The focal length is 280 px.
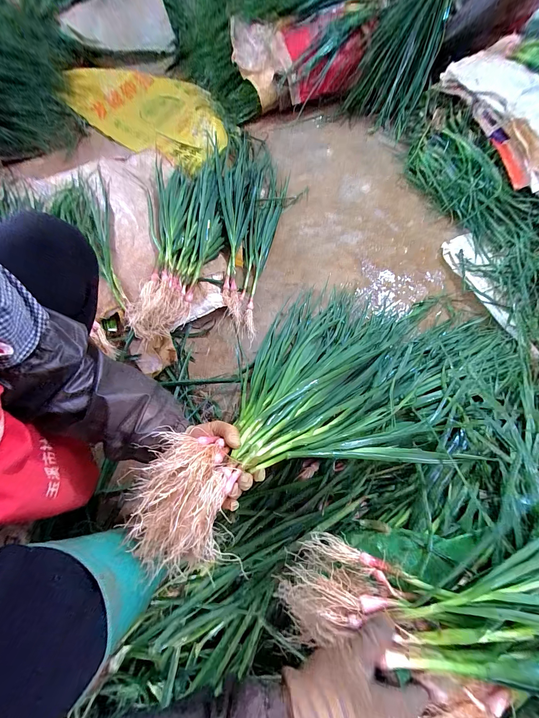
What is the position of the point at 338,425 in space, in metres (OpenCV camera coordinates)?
(0.108, 0.105, 0.433)

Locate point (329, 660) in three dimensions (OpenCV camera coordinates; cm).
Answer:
(5.8, 29.1, 26.6)

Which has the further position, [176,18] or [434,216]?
[176,18]

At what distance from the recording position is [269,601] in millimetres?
425

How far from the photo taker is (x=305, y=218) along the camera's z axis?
2.859 feet

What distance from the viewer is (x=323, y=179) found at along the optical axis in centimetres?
93.0

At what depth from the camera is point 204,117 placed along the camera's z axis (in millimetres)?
990

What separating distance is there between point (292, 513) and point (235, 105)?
1.253 metres

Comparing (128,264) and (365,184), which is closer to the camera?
(128,264)

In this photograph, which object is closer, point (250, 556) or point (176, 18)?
point (250, 556)

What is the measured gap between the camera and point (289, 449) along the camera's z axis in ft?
1.249

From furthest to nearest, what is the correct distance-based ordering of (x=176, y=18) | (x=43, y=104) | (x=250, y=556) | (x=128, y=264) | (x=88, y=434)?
(x=176, y=18), (x=43, y=104), (x=128, y=264), (x=250, y=556), (x=88, y=434)

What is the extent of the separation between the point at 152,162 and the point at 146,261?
45.5 cm

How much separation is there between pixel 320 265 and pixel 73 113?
1064mm

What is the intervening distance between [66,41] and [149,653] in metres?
1.897

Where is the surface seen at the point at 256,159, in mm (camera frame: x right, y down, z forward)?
(-46, -707, 975)

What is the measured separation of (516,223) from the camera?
0.811 meters

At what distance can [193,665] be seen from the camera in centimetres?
40.8

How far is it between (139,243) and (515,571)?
920 mm

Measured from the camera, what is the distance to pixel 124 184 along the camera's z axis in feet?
2.798

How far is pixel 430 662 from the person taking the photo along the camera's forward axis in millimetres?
268

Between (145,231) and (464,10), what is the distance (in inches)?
43.90

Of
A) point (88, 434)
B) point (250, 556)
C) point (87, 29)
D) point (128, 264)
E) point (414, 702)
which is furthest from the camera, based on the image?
point (87, 29)
